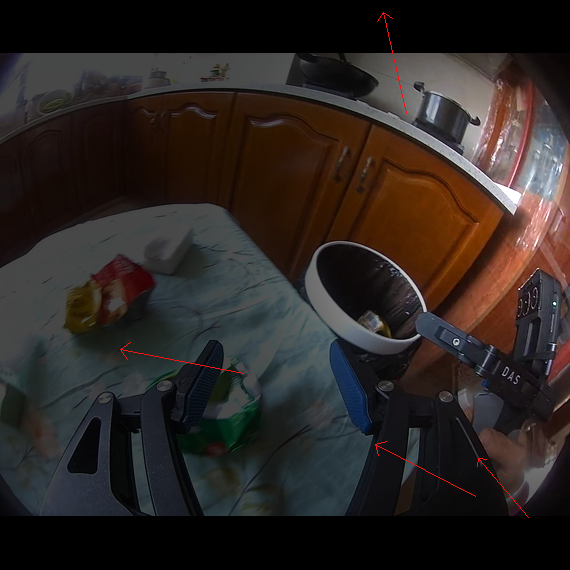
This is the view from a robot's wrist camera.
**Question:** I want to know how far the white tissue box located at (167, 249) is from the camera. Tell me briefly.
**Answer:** 24.8 cm or so.

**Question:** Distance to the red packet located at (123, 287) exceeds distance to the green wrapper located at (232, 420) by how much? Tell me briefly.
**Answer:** About 3.8 cm further away.

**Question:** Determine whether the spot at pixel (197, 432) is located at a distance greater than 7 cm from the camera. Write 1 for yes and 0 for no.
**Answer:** 1

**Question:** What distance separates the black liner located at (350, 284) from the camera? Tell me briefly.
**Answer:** About 39.9 cm.

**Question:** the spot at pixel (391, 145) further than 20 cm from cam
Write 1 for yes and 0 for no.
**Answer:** 1

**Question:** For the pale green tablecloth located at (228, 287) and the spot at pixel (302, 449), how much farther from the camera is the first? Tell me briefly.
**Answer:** Just about 11.2 cm.

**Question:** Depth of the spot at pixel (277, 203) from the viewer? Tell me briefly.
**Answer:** The camera is 70.0 cm from the spot at pixel (277, 203).

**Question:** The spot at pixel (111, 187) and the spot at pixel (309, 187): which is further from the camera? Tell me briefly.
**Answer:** The spot at pixel (111, 187) is deeper.

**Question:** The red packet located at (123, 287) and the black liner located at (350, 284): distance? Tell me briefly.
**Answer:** That's roughly 36.5 cm.

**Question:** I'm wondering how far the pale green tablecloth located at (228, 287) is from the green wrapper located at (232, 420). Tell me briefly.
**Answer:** 16.2 cm or so.

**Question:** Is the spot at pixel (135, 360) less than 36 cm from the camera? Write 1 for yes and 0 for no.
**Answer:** 1

